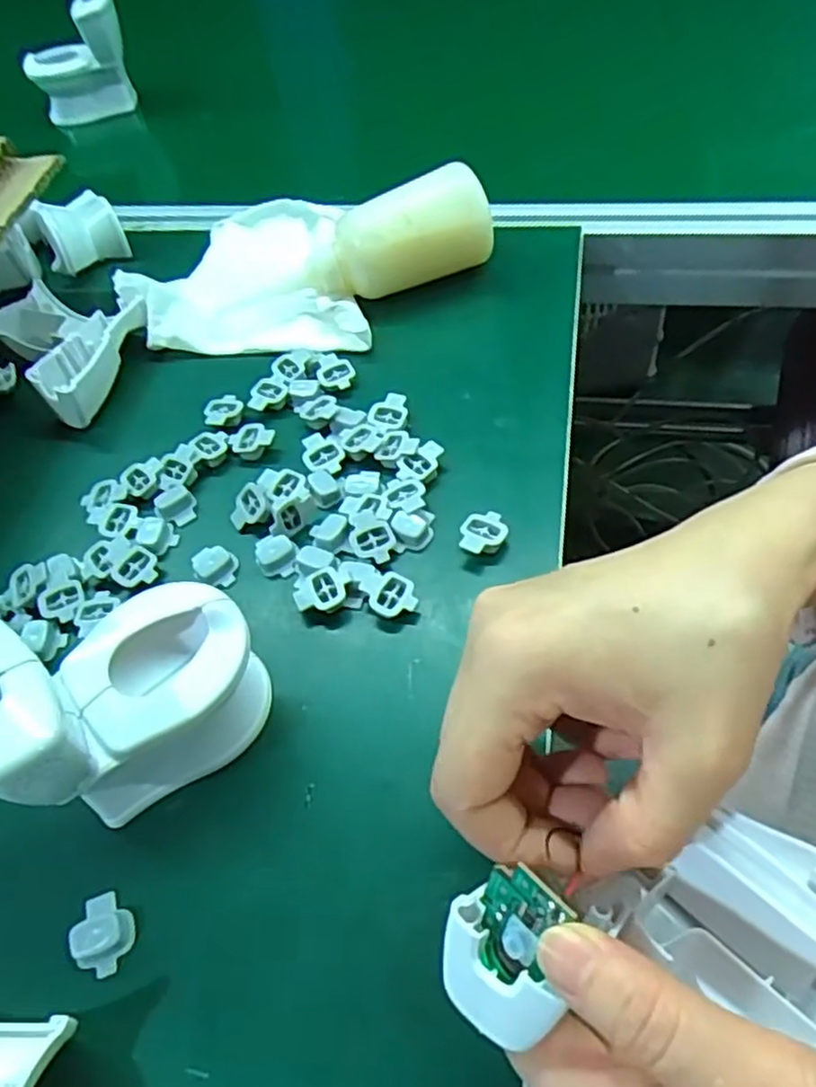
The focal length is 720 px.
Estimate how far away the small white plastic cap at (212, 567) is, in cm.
36.3
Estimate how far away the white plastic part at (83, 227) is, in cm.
52.8
